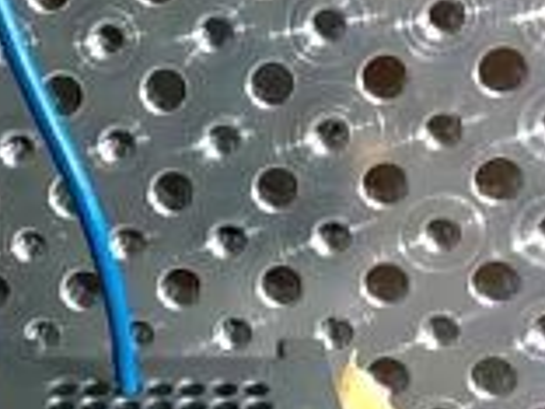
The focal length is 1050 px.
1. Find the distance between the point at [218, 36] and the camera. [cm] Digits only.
19.4
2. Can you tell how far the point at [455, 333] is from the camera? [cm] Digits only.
21.1
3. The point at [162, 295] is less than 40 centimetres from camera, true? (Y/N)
Y
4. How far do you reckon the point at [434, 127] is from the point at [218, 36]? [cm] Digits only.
4.3
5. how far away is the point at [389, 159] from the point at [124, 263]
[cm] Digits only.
5.5
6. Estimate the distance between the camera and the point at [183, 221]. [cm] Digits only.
20.5
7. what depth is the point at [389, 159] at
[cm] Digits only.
20.0
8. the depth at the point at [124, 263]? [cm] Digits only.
20.8
